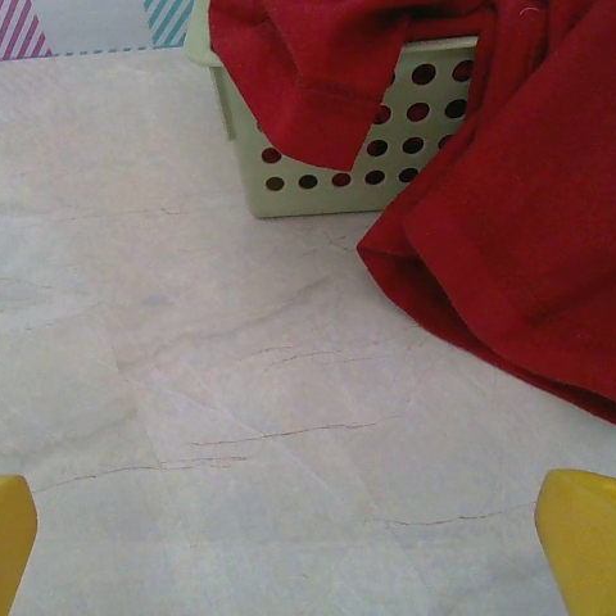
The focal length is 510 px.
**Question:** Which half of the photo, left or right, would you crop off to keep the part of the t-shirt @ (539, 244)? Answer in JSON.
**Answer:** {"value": "left"}

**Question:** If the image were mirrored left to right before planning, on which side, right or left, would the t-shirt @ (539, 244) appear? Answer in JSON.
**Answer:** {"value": "left"}

